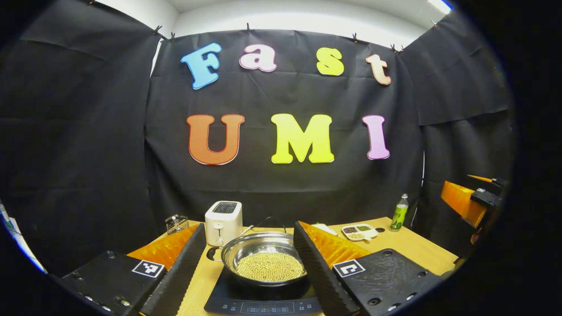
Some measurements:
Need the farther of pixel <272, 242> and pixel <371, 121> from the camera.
pixel <371, 121>
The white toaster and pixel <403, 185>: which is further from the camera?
pixel <403, 185>
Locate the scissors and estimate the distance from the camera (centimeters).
I don't see any scissors in this image.
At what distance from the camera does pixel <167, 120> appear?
82.3 cm
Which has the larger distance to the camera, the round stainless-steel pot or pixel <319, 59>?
pixel <319, 59>
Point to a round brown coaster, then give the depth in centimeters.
I can't find the round brown coaster in this picture.
